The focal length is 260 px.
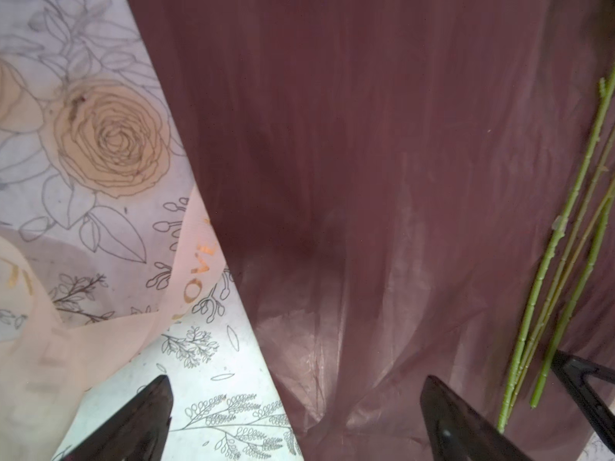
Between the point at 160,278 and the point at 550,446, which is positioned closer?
the point at 160,278

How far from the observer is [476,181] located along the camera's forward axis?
0.18 m

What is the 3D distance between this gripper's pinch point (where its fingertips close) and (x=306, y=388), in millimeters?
59

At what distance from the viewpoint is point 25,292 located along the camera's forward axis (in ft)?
0.29

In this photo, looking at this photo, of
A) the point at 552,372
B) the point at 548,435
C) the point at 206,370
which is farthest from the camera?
the point at 548,435

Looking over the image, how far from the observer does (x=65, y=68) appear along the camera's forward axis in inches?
3.44

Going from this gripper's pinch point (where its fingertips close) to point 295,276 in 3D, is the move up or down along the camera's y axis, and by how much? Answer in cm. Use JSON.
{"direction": "up", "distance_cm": 3.2}

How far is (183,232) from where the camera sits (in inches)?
4.20

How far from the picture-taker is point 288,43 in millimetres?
117

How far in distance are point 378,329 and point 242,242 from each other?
100 millimetres

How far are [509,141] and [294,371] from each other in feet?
0.67

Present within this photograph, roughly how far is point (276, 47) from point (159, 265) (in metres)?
0.10

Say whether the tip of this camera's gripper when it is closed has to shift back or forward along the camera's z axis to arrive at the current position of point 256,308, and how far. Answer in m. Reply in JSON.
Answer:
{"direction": "forward", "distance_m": 0.034}

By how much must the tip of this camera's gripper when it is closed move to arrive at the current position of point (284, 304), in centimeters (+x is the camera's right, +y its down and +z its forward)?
(-0.8, -1.9, 4.0)

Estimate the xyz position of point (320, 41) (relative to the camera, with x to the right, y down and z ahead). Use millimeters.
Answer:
(6, -81, 123)

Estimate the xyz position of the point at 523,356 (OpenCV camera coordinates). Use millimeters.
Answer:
(199, 109, 240)

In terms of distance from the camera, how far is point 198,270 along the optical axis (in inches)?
4.36

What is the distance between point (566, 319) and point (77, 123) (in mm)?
399

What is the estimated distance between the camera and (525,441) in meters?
0.26

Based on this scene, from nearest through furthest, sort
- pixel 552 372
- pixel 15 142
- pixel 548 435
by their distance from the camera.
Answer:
pixel 15 142 < pixel 552 372 < pixel 548 435

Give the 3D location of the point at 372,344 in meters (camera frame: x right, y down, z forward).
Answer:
(0.040, 0.067, 0.160)

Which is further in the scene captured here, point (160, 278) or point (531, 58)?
point (531, 58)

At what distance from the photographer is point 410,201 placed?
158mm

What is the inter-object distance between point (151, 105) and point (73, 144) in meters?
0.03

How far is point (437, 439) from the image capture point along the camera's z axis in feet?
0.27

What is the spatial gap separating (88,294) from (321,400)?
128 mm

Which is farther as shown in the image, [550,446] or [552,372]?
[550,446]
